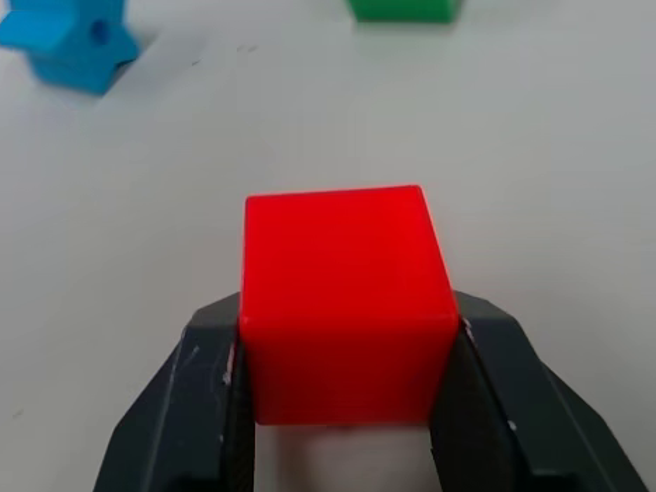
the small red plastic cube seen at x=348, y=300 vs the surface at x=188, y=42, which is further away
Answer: the surface at x=188, y=42
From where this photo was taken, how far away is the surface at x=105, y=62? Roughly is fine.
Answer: approx. 168 millimeters
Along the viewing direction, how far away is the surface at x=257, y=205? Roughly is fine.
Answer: approx. 90 millimeters
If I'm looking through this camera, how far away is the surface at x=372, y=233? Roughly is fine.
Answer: approx. 85 millimeters
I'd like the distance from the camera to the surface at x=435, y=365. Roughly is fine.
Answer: approx. 79 millimeters
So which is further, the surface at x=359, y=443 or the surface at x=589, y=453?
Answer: the surface at x=359, y=443
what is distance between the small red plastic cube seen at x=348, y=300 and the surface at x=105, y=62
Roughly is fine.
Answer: approx. 135 millimeters
